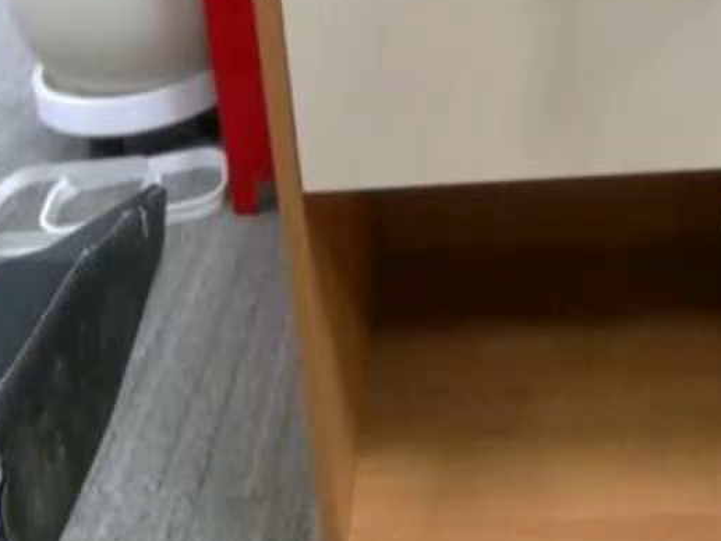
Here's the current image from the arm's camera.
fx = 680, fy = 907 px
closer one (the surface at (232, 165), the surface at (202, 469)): the surface at (202, 469)
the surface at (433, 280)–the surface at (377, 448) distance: 17.0 cm
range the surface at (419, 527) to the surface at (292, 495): 15.9 cm
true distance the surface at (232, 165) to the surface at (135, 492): 36.7 cm
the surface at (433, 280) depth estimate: 64.2 cm
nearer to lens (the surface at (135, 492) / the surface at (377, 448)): the surface at (377, 448)
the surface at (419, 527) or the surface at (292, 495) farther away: the surface at (292, 495)
